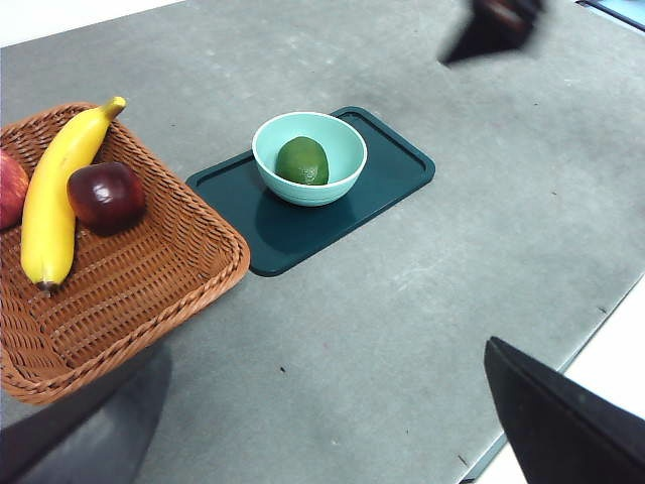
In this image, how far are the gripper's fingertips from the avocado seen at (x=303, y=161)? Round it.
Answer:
The avocado seen at (x=303, y=161) is 0.38m away.
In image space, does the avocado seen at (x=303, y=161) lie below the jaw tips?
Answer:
No.
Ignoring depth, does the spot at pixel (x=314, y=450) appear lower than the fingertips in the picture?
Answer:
Yes.
